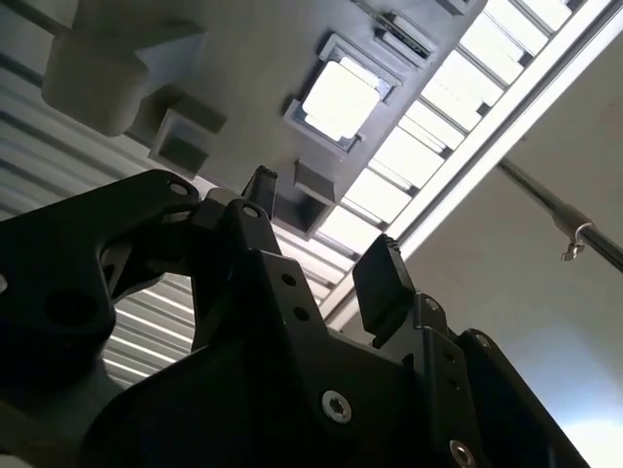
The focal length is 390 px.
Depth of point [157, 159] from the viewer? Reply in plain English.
Maybe 25.4cm.
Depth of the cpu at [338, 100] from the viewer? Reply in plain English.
Maybe 25.8cm.
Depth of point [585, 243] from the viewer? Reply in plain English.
Maybe 43.2cm.
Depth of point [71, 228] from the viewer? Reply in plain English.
Maybe 7.5cm.
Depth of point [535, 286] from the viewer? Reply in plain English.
Maybe 146.9cm.
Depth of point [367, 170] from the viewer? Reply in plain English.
Maybe 30.8cm.
